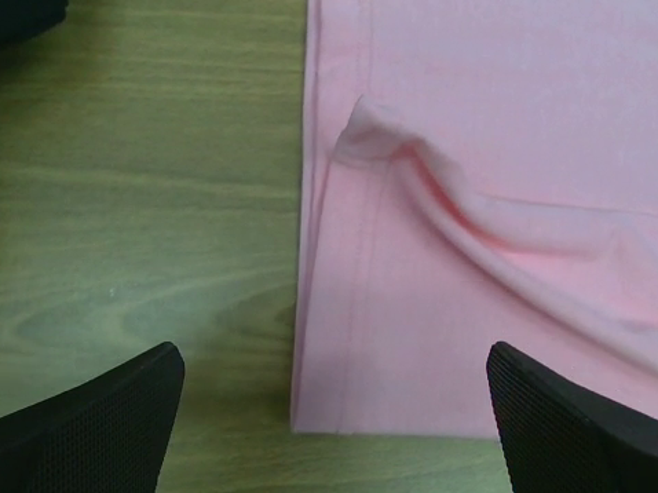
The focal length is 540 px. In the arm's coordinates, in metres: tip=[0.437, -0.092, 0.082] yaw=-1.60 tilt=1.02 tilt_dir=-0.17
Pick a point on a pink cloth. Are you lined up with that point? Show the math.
Pink cloth: pixel (554, 176)
Where the gripper would land if lowered vertically: (303, 355)
Error right in the image ~ 0.111 m
Error up in the image ~ 0.078 m
Image right, in the arm's axes = (cos(yaw), sin(yaw)) = (cos(-1.60), sin(-1.60)) = (-0.029, -1.000)
Image up, in the arm's axes = (-sin(yaw), cos(yaw)) = (1.000, -0.029)
Move = error right * image right + error up * image up = 0.111 * (-0.029, -1.000) + 0.078 * (1.000, -0.029) = (0.075, -0.113) m
Goal = tip + move = (0.437, -0.092) + (0.075, -0.113) = (0.512, -0.205) m
Distance to move = sqrt(0.075**2 + (-0.113)**2) = 0.136 m
Lined up (within 0.02 m)? 0.136 >= 0.02, so no
